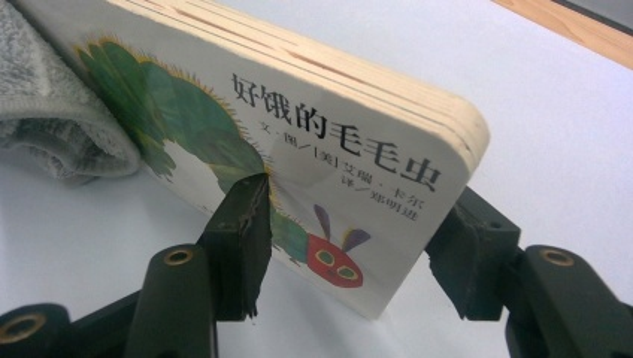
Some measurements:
For this image, determine the depth of the point at [232, 79]. No need to be exact. Reply in plain English. Answer: The camera depth at the point at [232, 79] is 74 millimetres.
Under 200 millimetres from the camera, the book at [299, 149]? Answer: Yep
Depth difference? the point at [572, 212] vs. the point at [345, 84]. No need to be exact. Reply in plain English. Answer: From the camera, the point at [572, 212] is more distant than the point at [345, 84] by 125 millimetres.
Let me check the distance from the point at [345, 84] to the book at [299, 149]. No need to be exact. Reply in plain English. Answer: The book at [299, 149] lies at a distance from the point at [345, 84] of about 22 millimetres.
